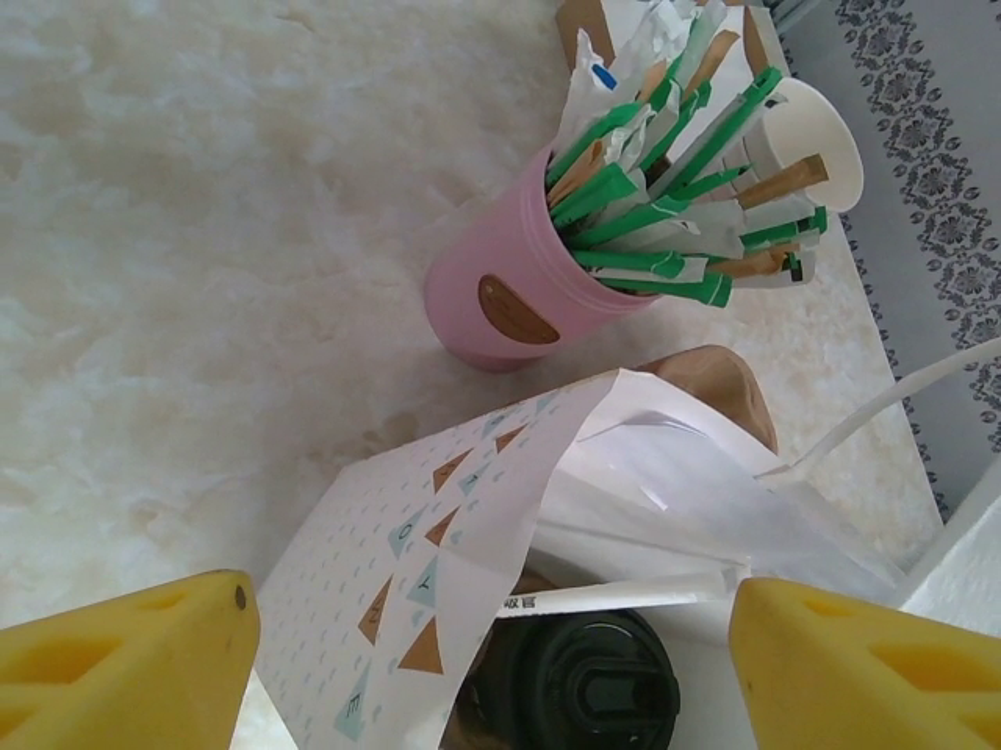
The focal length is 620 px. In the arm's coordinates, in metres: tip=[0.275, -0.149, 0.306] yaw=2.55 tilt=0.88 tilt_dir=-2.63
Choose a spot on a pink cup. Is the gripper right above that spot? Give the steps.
Pink cup: pixel (509, 297)
Going straight down, the gripper lands at: (240, 580)
Error right in the image ≈ 0.113 m
Error up in the image ≈ 0.155 m
Image right, in the arm's axes = (cos(yaw), sin(yaw)) = (cos(2.55), sin(2.55)) = (-0.830, 0.558)
Image up, in the arm's axes = (-sin(yaw), cos(yaw)) = (-0.558, -0.830)
Move = error right * image right + error up * image up = 0.113 * (-0.830, 0.558) + 0.155 * (-0.558, -0.830) = (-0.180, -0.066) m
Goal = tip + move = (0.275, -0.149) + (-0.180, -0.066) = (0.095, -0.215) m
Length of the move = sqrt((-0.180)^2 + (-0.066)^2) = 0.192 m
Lined up (within 0.02 m)? 0.192 >= 0.02, so no
